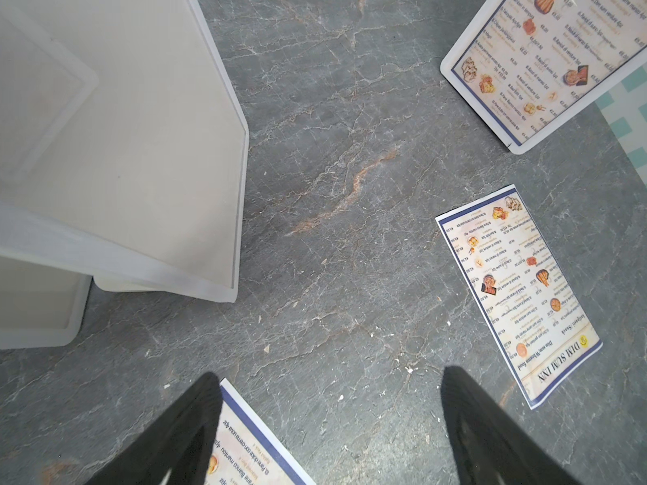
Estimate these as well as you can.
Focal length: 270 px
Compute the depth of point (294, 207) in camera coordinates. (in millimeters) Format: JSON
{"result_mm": 275}

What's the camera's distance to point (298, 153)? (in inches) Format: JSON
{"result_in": 11.5}

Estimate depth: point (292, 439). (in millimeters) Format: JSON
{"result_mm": 221}

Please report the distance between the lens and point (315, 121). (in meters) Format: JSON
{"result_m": 0.309}

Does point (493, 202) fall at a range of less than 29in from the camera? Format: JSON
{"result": true}

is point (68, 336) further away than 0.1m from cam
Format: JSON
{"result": true}

